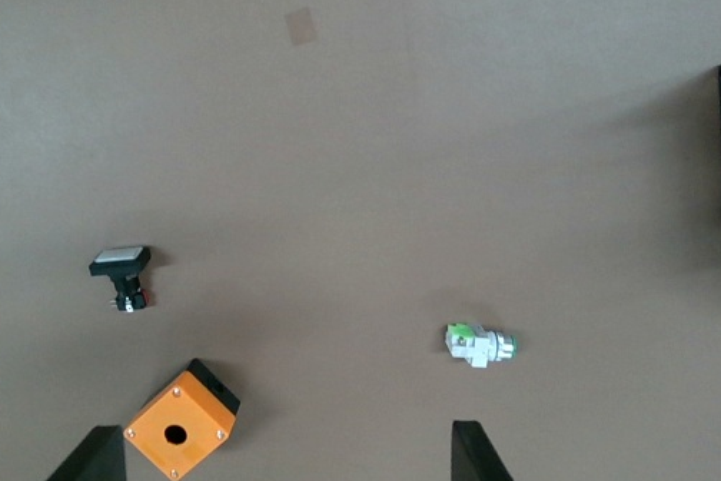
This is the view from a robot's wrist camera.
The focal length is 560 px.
Operator: Along the gripper's forward direction, how far do the fingertips have left to the orange box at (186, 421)?
A) 8.2 in
B) 5.0 in
C) 13.4 in
Robot: C)
Operator: With respect to the gripper, is the orange box located on the left or on the right?
A) left
B) right
Robot: A)
